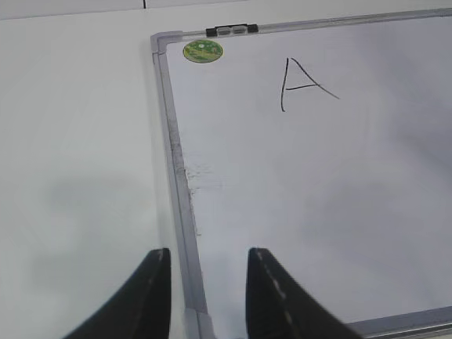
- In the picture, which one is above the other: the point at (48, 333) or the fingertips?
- The fingertips
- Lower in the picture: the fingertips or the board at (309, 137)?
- The fingertips
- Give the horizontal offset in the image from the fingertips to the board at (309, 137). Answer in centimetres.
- 11.5 centimeters to the right
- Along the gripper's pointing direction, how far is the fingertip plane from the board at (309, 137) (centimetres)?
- About 31.5 centimeters
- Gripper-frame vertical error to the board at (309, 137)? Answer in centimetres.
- 3.8 centimeters down
